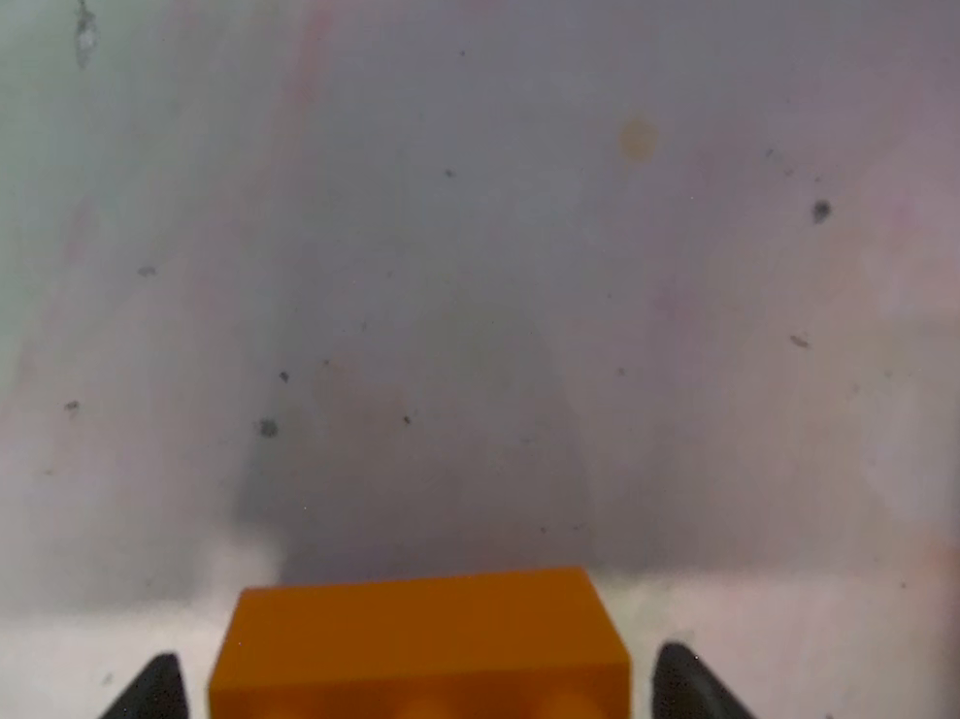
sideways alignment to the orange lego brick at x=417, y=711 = right: 0.001 m
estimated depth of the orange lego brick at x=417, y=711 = 0.074 m
